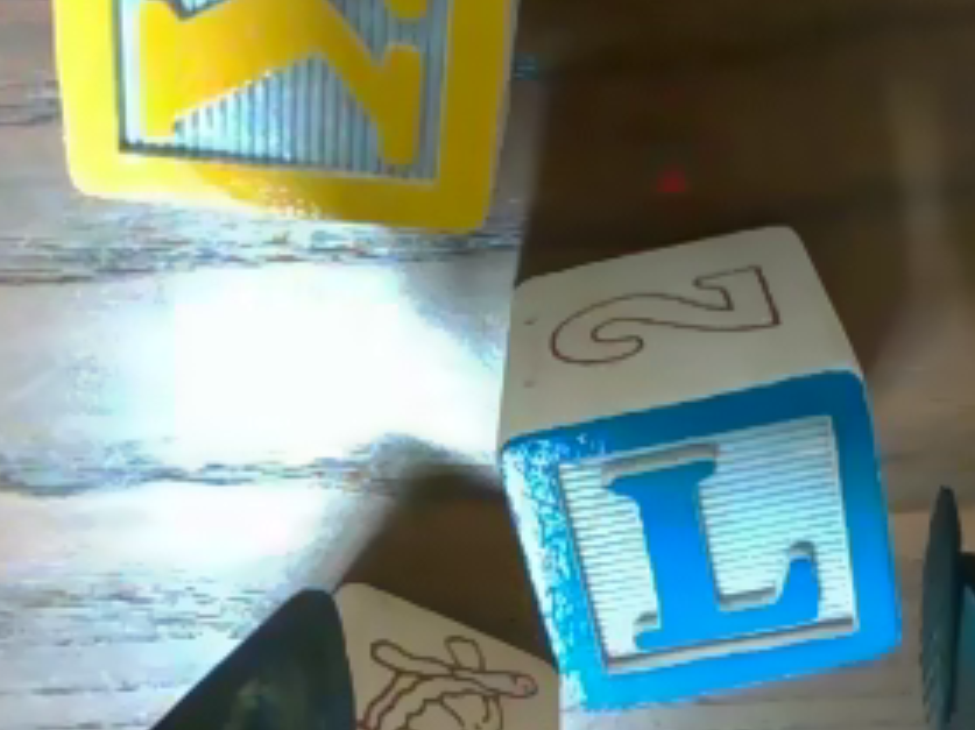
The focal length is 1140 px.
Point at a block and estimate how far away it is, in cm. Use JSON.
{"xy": [686, 455], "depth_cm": 9.1}
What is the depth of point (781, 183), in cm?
11.4
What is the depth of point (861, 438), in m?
0.091
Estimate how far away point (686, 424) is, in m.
0.090
